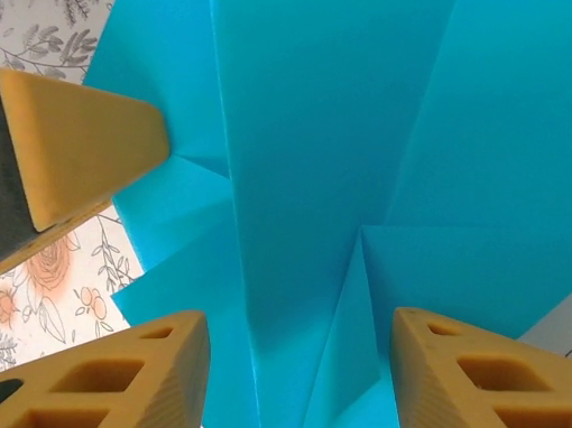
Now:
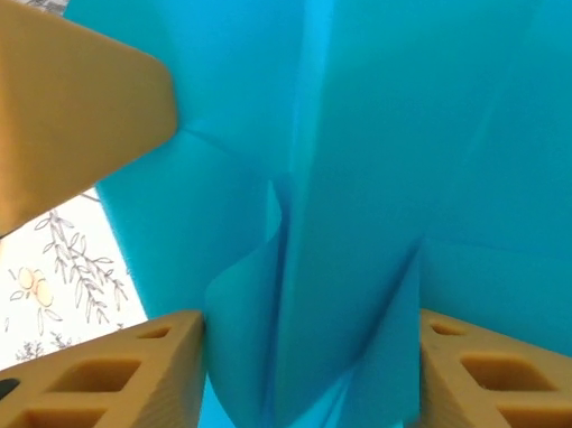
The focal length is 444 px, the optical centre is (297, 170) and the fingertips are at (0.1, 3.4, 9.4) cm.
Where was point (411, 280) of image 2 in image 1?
[356, 266]
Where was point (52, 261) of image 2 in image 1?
[104, 281]
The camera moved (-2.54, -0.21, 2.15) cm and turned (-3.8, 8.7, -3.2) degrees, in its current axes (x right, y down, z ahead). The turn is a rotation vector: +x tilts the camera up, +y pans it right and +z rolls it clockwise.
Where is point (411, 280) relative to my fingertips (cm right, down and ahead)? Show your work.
In image 1: (356, 266)
Lens distortion: small
Corrected for the turn = (356, 266) rotated by (3.8, -8.7, 3.2) degrees = (283, 236)
Parallax in x = 283 - 411 = -128 px
Pixels from centre = 283 - 297 = -14 px
Depth = (focal length × move right - pixels from centre × move ahead) / parallax = (444 × (-2.54) - (-14) × 2.15) / (-128) = (-1127.76 - (-30.1)) / (-128) = -1097.66 / (-128) = 8.6 cm
Right of the camera = (x - centre x) × depth / focal length = (411 - 297) × 8.6 / 444 = 2.2 cm
Down from the camera = (y - centre y) × depth / focal length = (280 - 170) × 8.6 / 444 = 2.1 cm
Offset = (right, down, depth) - fingertips = (2.2, 2.1, 8.6) - (0.1, 3.4, 9.4) = (2.1, -1.3, -0.8) cm
Would closing now pinch that exact spot? maybe
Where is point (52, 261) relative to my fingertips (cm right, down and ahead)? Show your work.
In image 1: (104, 281)
Lens distortion: small
Corrected for the turn = (104, 281) rotated by (3.8, -8.7, 3.2) degrees = (15, 244)
Parallax in x = 15 - 52 = -37 px
Pixels from centre = 15 - 297 = -282 px
Depth = (focal length × move right - pixels from centre × move ahead) / parallax = (444 × (-2.54) - (-282) × 2.15) / (-37) = (-1127.76 - (-606.3)) / (-37) = -521.46 / (-37) = 14.1 cm
Right of the camera = (x - centre x) × depth / focal length = (52 - 297) × 14.1 / 444 = -7.8 cm
Down from the camera = (y - centre y) × depth / focal length = (261 - 170) × 14.1 / 444 = 2.9 cm
Offset = (right, down, depth) - fingertips = (-7.8, 2.9, 14.1) - (0.1, 3.4, 9.4) = (-7.9, -0.5, 4.7) cm
Would closing now pinch that exact spot? no
